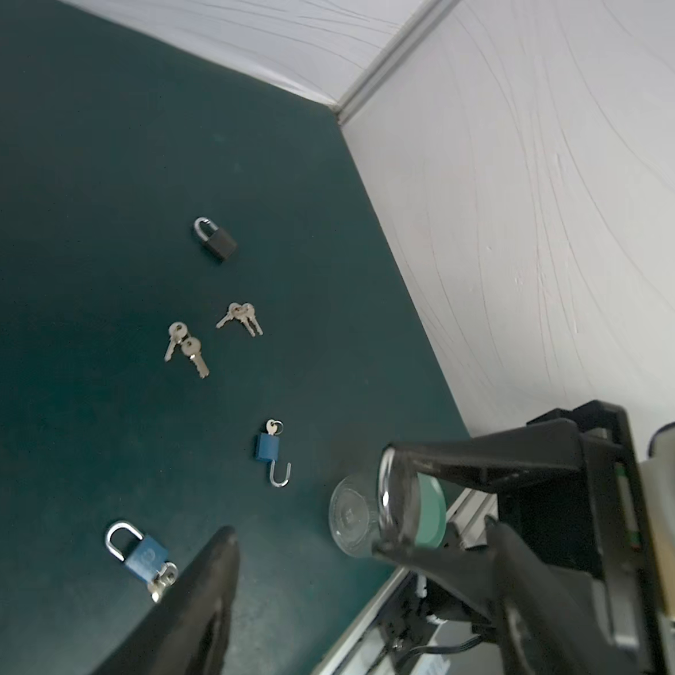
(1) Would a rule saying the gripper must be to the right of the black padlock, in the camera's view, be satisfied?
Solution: yes
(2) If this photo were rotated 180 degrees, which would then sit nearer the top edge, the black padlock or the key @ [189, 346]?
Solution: the key
